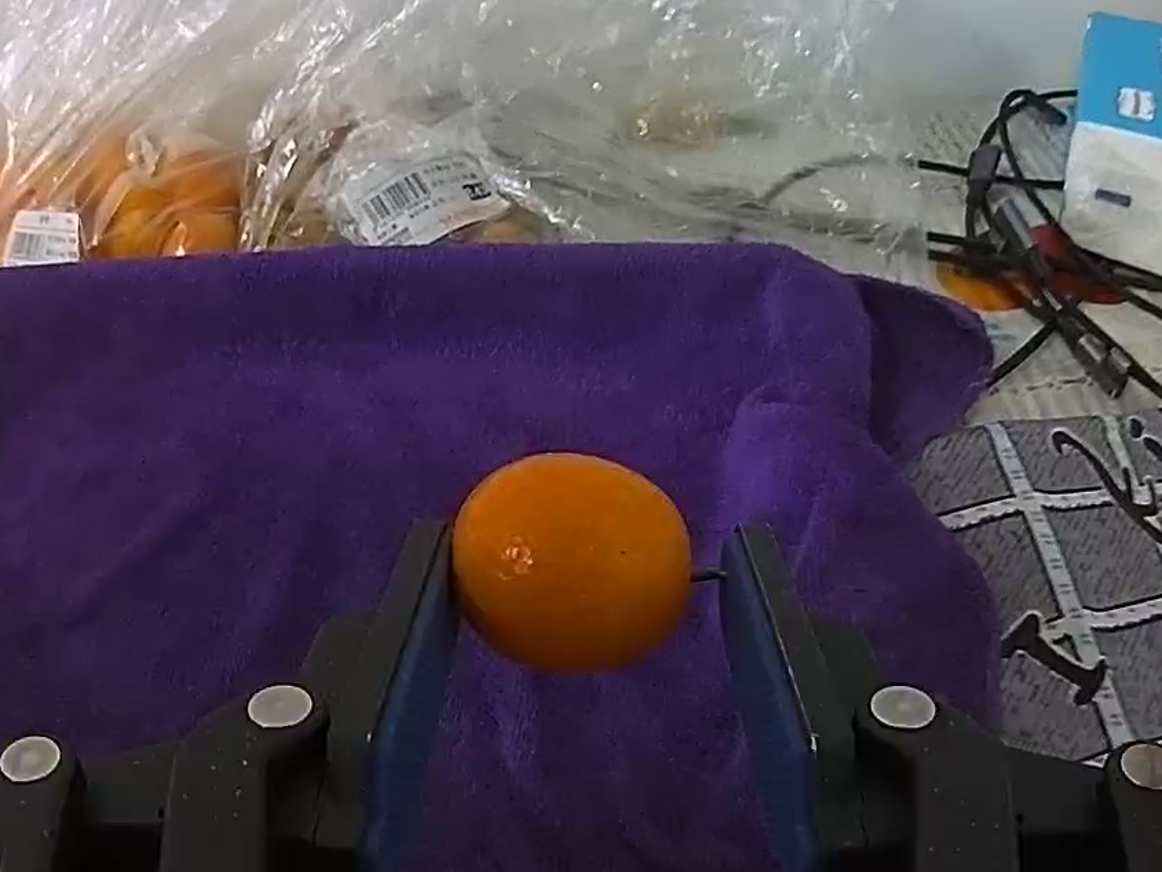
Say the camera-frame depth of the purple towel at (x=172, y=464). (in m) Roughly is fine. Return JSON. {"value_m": 0.25}
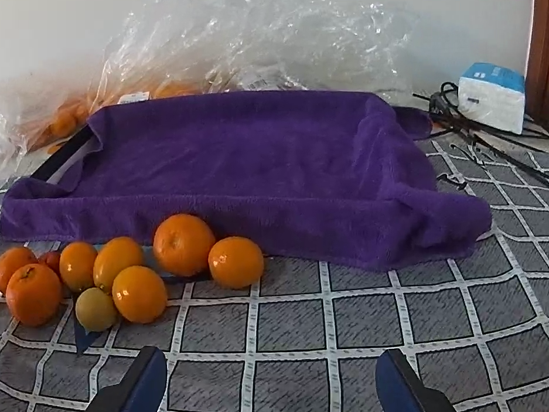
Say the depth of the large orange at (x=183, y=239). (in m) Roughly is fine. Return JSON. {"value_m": 0.21}
